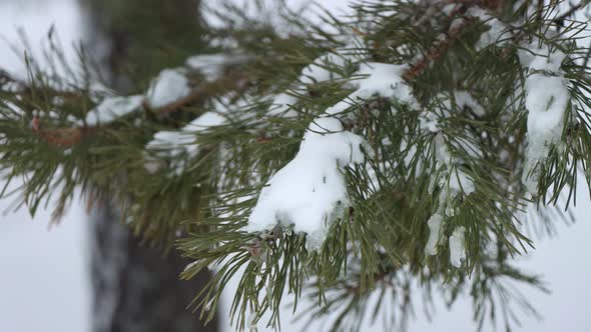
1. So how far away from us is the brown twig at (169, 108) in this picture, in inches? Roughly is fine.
29
